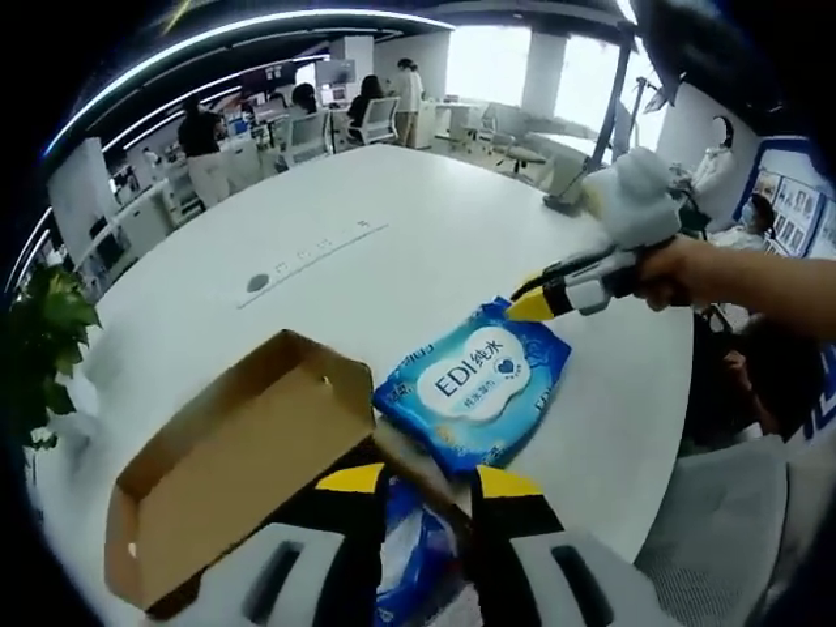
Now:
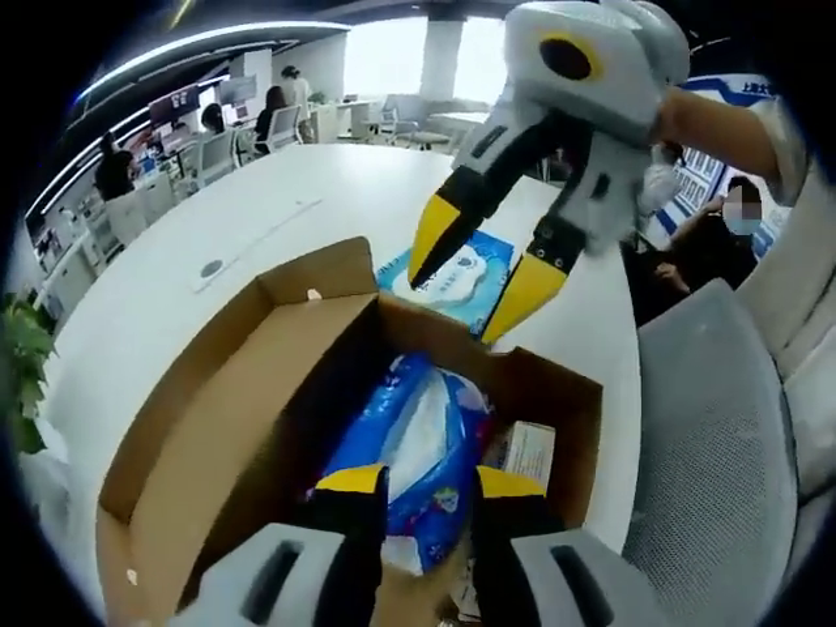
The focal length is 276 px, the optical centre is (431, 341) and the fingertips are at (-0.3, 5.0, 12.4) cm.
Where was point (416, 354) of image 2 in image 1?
[405, 486]
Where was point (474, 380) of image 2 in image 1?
[453, 524]
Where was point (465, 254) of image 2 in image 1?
[511, 352]
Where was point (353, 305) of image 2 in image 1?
[351, 432]
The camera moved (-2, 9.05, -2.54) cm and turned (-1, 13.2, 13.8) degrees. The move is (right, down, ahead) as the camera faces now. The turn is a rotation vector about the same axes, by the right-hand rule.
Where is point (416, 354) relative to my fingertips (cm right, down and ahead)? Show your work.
Same point in image 1: (405, 486)
Lens distortion: too large to triangulate
Depth by eye ≈ 18.5 cm
Right of the camera = (x - centre x) * depth / focal length = (416 - 431) * 18.5 / 276 = -1.0 cm
Down from the camera = (y - centre y) * depth / focal length = (354 - 341) * 18.5 / 276 = 0.9 cm
Offset = (right, down, depth) - fingertips = (-1.0, 0.9, 18.5) - (-0.3, 5.0, 12.4) = (-0.7, -4.1, 6.1) cm
Between the fingers? no
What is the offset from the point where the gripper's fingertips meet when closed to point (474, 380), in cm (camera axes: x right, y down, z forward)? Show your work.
Same point in image 1: (453, 524)
Lens distortion: too large to triangulate
Depth by eye ≈ 18.0 cm
Right of the camera = (x - centre x) * depth / focal length = (474 - 431) * 18.0 / 276 = 2.8 cm
Down from the camera = (y - centre y) * depth / focal length = (380 - 341) * 18.0 / 276 = 2.5 cm
Offset = (right, down, depth) - fingertips = (2.8, 2.5, 18.0) - (-0.3, 5.0, 12.4) = (3.1, -2.5, 5.6) cm
Between the fingers? no
